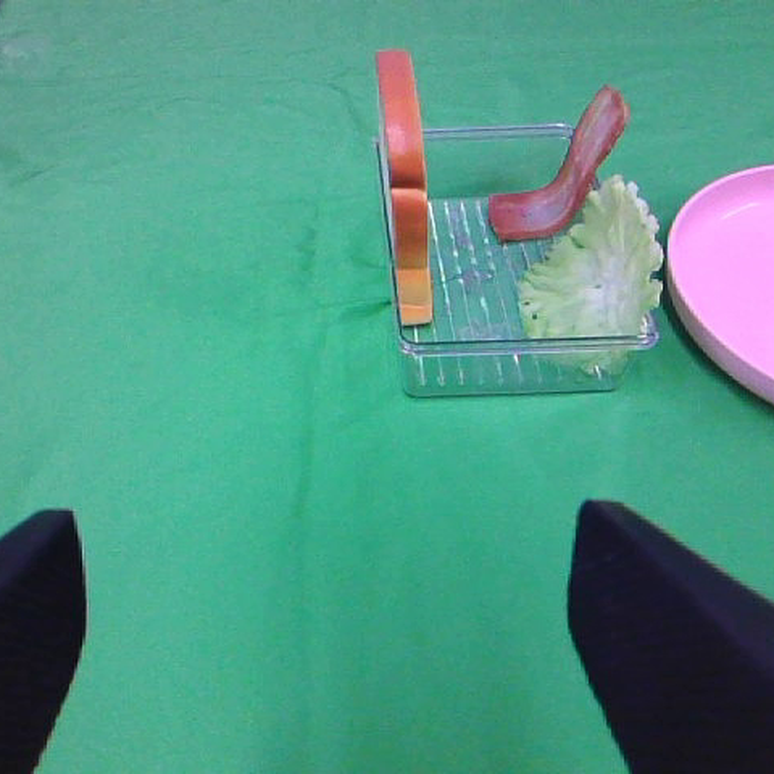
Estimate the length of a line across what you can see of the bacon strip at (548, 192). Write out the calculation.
Real span ~ 10.7 cm
Endpoints: (500, 239), (629, 113)
Span in the image = sqrt((629 - 500)**2 + (239 - 113)**2) = 180 px
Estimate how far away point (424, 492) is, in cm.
40.4
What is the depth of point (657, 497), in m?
0.401
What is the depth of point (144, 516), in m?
0.397
